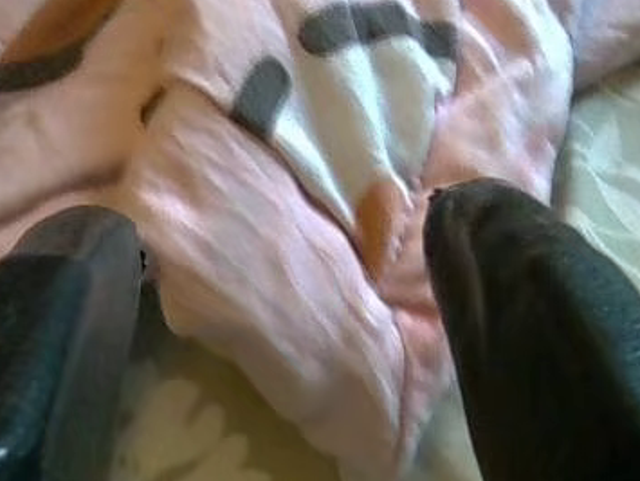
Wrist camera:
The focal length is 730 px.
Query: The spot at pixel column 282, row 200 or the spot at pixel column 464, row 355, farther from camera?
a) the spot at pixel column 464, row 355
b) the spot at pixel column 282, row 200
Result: b)
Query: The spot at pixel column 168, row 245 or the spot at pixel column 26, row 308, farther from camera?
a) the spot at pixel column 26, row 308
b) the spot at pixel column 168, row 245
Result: b)
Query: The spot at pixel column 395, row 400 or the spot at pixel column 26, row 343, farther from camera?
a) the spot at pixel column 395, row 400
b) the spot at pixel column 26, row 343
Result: a)
